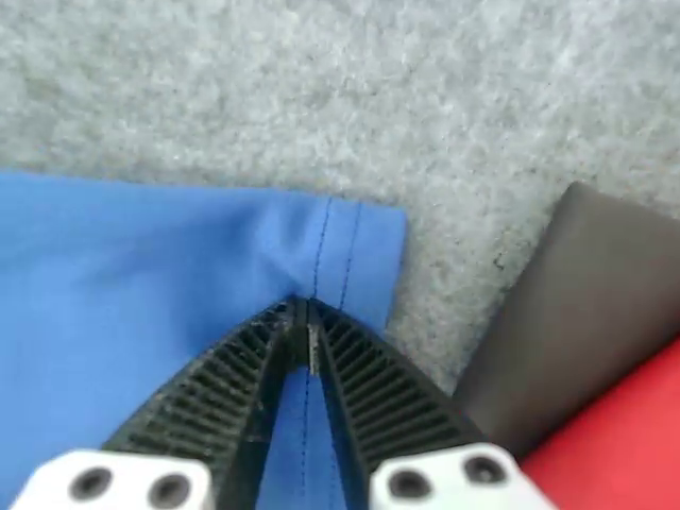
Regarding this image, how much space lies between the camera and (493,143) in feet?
0.376

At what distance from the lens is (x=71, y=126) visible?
0.112m

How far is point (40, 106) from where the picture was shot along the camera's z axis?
0.110 meters

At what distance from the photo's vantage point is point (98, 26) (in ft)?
0.345

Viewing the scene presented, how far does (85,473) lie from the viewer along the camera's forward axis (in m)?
0.074

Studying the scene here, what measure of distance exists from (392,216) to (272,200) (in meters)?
0.029

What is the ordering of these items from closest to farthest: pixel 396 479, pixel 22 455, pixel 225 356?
pixel 396 479, pixel 225 356, pixel 22 455

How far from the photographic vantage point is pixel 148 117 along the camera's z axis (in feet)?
0.366

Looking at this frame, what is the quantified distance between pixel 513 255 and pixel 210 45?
0.088 metres

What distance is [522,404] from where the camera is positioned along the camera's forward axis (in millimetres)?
122

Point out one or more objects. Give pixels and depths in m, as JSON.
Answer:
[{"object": "dark shirt", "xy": [574, 299], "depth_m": 0.114}, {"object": "blue shirt", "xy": [139, 256], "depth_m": 0.117}]

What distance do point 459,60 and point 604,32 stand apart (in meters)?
0.032

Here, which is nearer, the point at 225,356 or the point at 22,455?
the point at 225,356

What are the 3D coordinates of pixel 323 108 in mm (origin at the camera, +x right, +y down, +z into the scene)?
(-2, -32, 112)

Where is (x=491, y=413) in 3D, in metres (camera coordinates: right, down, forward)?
(0.040, 0.043, 0.125)

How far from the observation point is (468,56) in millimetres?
108

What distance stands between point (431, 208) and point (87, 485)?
0.294ft

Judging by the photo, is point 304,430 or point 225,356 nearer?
point 225,356
